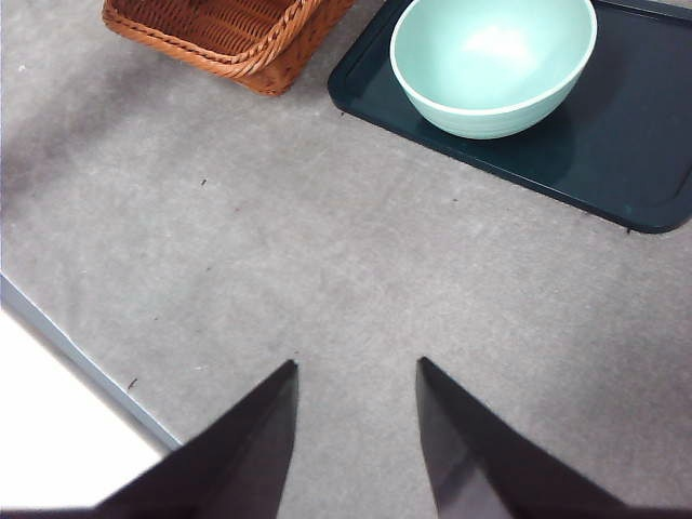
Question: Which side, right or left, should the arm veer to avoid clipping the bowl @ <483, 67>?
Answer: left

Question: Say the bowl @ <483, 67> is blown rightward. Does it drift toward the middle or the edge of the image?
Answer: the edge

